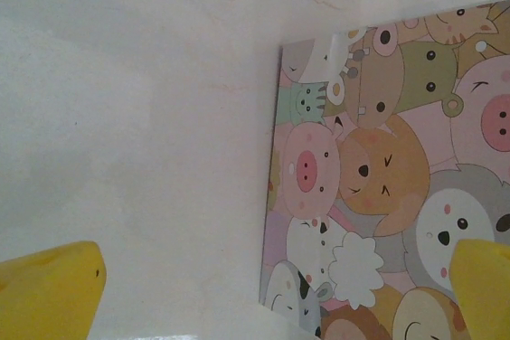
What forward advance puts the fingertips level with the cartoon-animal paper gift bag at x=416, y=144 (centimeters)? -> about 9.6 cm
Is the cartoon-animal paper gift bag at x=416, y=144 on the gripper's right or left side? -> right
